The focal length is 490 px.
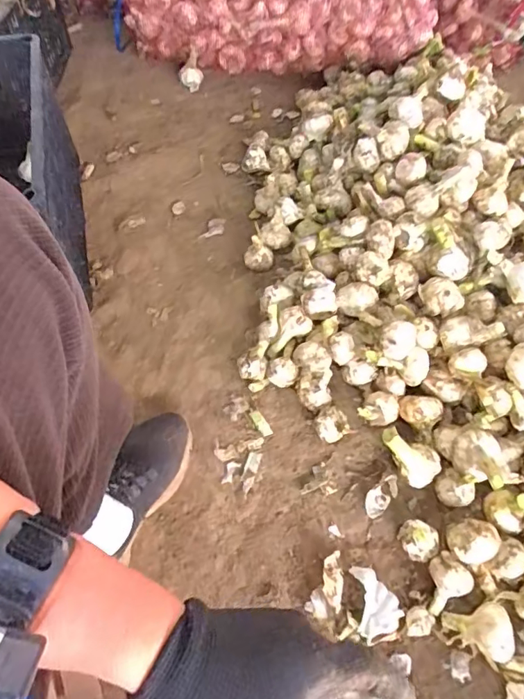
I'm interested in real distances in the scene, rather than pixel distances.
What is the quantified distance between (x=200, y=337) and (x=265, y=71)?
2.509 feet

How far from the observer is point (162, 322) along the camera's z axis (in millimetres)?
765

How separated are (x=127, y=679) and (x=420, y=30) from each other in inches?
49.13

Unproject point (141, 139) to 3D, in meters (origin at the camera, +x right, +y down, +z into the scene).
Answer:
(-0.248, -0.433, 0.994)

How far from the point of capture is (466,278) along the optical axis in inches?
28.29

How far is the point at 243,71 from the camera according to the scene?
1.132m

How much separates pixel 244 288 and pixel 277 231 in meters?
0.121

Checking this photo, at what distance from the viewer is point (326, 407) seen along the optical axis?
68.4cm

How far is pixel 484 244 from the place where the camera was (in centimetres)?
68.7

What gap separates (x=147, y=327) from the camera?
2.522 ft

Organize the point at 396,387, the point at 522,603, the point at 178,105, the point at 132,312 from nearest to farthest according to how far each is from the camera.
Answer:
the point at 522,603, the point at 396,387, the point at 132,312, the point at 178,105

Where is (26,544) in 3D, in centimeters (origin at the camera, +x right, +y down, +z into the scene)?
(-11.8, 9.7, 25.5)

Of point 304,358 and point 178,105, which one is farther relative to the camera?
point 178,105

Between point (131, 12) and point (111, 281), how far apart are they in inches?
25.34

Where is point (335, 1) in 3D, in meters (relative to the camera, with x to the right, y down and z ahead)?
(0.158, -0.750, 1.009)

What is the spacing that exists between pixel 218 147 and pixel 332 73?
372 millimetres

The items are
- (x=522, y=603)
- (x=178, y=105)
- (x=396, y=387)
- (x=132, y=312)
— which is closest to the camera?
(x=522, y=603)

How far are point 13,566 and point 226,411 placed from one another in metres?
0.462

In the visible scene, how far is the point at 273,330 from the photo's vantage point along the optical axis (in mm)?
733

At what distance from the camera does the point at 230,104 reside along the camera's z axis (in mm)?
1076

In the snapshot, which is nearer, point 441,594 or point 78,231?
point 441,594

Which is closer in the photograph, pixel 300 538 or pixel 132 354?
pixel 300 538

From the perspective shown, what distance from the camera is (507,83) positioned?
1.244 m
